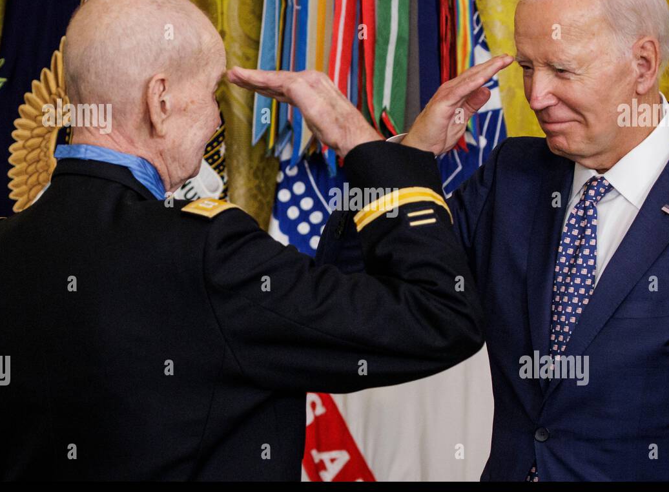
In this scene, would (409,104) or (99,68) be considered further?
(409,104)

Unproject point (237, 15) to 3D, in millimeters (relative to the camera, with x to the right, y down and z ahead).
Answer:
(-339, -808, 3407)

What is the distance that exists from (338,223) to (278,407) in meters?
0.51

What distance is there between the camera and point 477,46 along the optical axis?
3.29 meters

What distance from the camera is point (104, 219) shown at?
140 centimetres

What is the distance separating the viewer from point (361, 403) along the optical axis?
3289mm

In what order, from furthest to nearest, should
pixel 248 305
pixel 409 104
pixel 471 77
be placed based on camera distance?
pixel 409 104
pixel 471 77
pixel 248 305

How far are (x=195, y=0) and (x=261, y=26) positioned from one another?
0.32 m

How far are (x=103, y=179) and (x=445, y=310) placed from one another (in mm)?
539

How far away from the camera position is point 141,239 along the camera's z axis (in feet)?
4.52

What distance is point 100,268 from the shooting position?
54.3 inches

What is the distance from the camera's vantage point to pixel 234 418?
1.39 m

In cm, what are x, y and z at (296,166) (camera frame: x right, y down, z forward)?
(-13, -27, 329)

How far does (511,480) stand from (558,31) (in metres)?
0.85

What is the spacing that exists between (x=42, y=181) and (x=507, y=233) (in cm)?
173

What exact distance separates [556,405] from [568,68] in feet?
2.09

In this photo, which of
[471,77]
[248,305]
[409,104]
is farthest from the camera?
[409,104]

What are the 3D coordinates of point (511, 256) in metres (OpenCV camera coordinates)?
(0.35, 0.02, 1.93)

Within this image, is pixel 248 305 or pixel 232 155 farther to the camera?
pixel 232 155

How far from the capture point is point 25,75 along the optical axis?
10.2 ft

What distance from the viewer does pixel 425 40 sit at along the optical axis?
10.3 ft

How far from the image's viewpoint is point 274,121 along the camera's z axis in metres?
3.22

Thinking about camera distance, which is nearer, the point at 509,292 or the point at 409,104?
the point at 509,292
